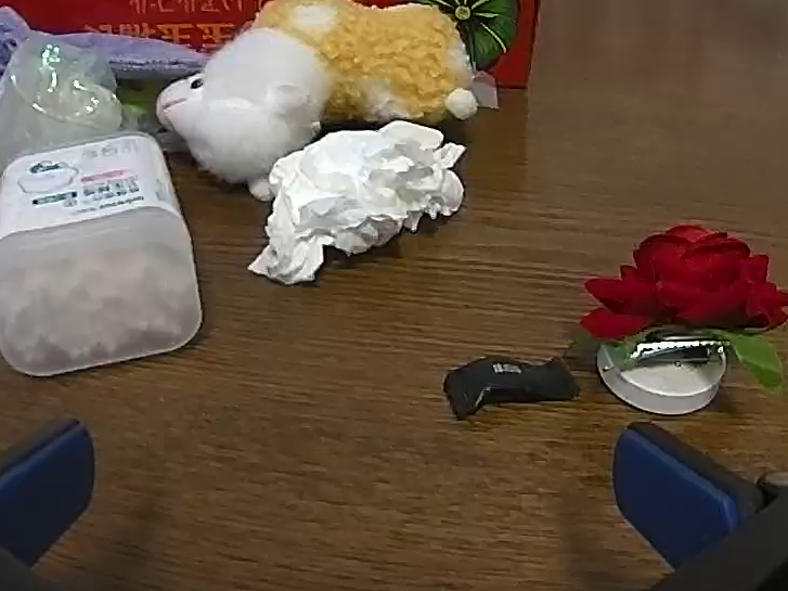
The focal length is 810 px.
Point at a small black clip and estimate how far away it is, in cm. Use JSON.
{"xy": [507, 383], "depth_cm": 23.1}
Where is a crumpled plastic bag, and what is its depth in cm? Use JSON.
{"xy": [47, 106], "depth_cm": 28.6}
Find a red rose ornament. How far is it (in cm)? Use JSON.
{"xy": [681, 302], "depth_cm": 20.6}
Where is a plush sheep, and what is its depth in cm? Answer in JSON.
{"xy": [323, 85], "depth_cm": 33.4}
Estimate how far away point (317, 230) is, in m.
0.281
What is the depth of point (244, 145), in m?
0.309
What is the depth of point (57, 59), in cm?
29.8
